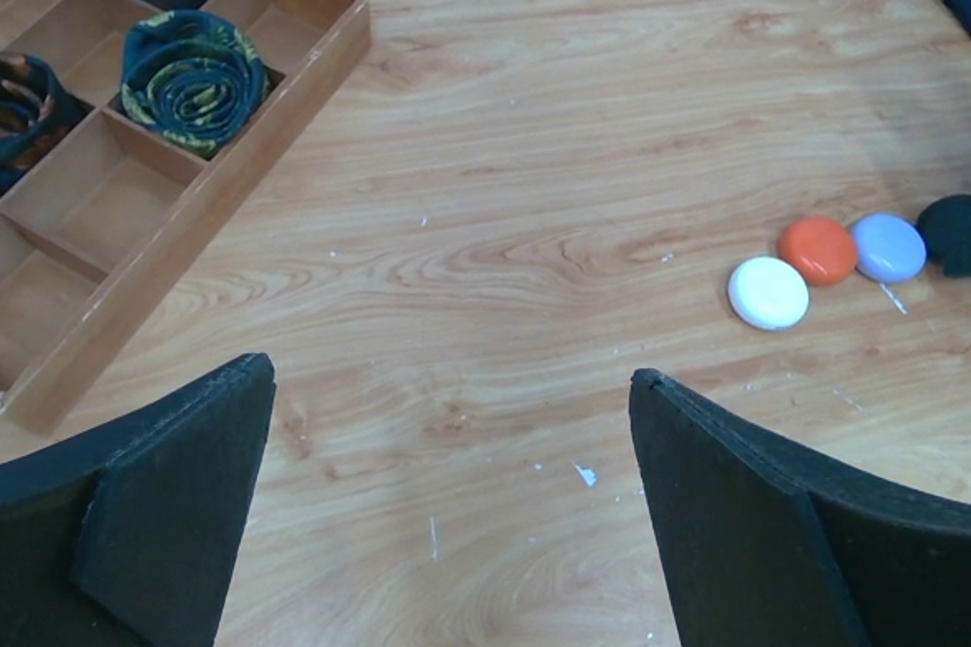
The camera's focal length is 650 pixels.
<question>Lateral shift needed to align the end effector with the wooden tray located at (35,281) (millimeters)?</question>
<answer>256 left</answer>
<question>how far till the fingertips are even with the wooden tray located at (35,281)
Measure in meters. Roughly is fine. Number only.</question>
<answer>0.17</answer>
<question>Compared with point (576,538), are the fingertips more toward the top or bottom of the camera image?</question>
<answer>top</answer>
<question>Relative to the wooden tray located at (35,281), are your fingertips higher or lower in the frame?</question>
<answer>lower</answer>
